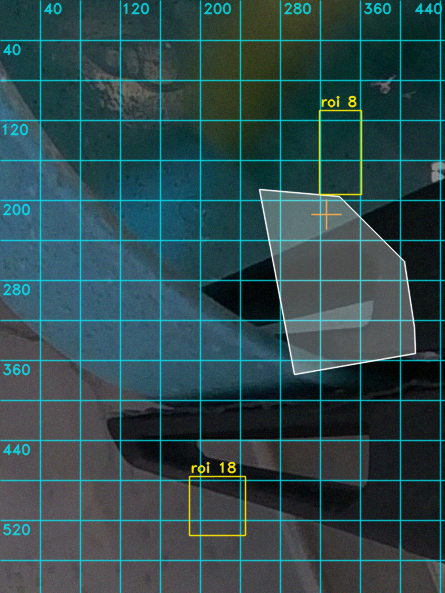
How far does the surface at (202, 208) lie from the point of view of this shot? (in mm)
178
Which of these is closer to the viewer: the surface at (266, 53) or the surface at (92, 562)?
surface at (266, 53)
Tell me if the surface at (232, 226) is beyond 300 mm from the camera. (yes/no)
no
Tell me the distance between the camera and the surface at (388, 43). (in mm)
185
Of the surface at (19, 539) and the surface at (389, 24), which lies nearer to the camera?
surface at (389, 24)
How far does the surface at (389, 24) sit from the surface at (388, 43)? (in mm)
4
